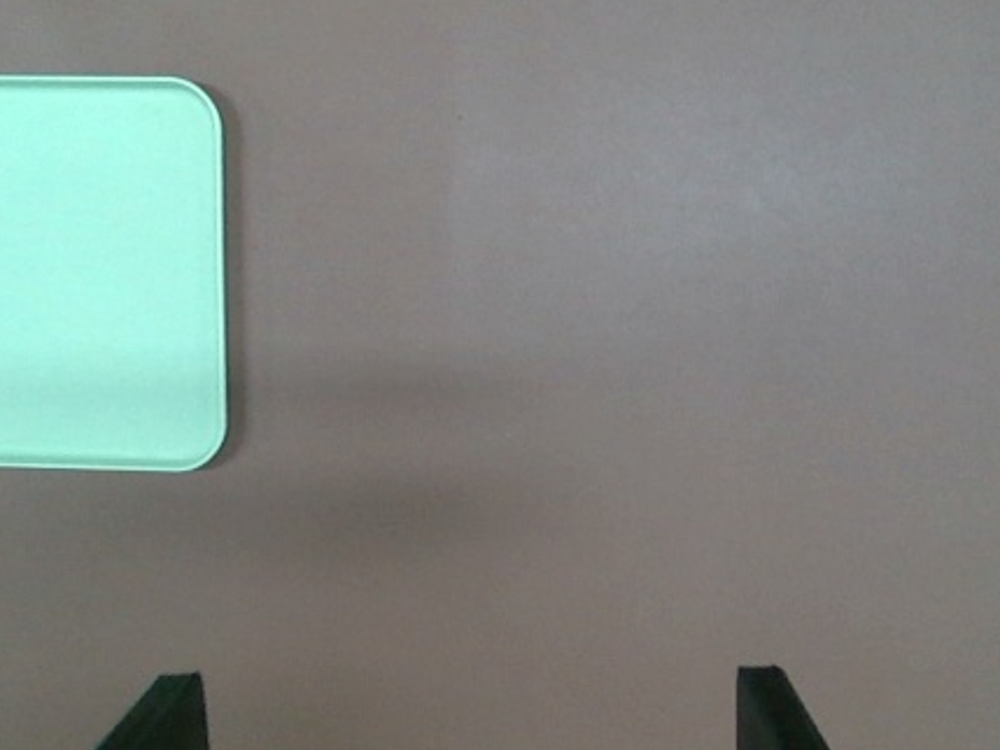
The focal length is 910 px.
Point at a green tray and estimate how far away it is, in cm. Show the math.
Pixel: (1, 241)
Edge pixels: (3, 78), (3, 464)
Size in the image = 464 − 78 = 386 px
Actual size ≈ 26.7 cm
Distance = focal length × actual size ÷ size in the image = 910 × 26.7 ÷ 386 = 62.9 cm
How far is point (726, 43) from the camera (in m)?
0.585
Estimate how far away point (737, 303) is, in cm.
60.3
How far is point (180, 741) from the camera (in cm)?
13.9
